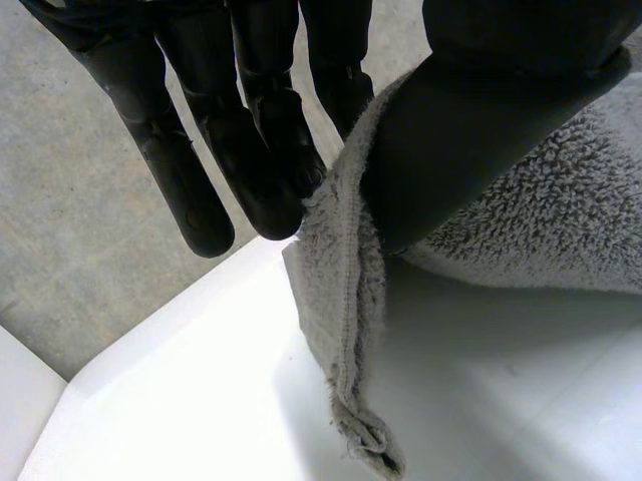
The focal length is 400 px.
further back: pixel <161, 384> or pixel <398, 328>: Pixel <161, 384>
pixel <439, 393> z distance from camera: 0.222 metres
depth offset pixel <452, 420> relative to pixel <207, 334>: -0.261 metres
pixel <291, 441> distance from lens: 0.259 metres
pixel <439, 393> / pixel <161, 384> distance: 0.322 metres
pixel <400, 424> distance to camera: 0.219 metres
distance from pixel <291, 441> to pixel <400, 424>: 0.081 metres
